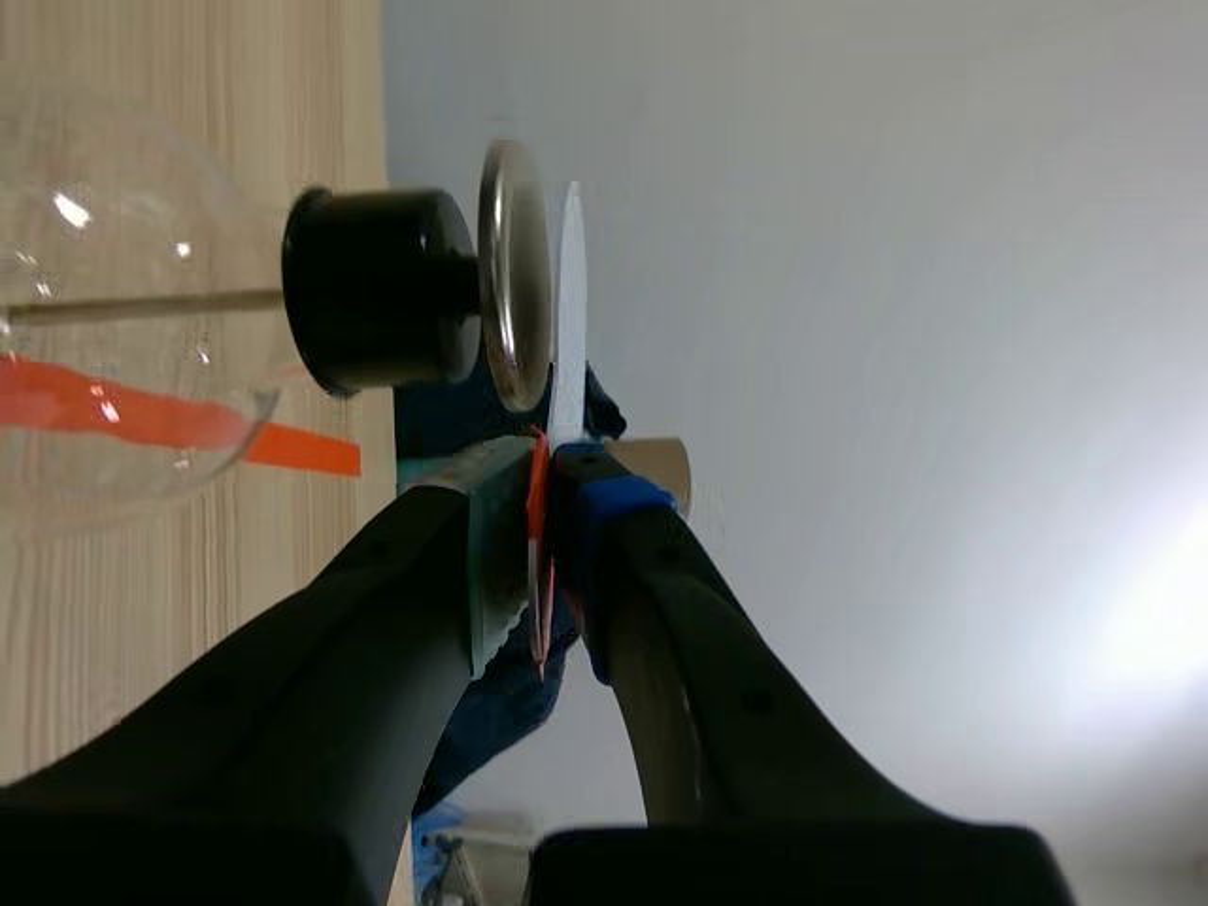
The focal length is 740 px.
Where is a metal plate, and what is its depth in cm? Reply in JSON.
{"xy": [514, 246], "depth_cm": 12.3}
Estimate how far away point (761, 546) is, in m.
1.35
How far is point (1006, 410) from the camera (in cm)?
115.9
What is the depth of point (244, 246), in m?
0.33
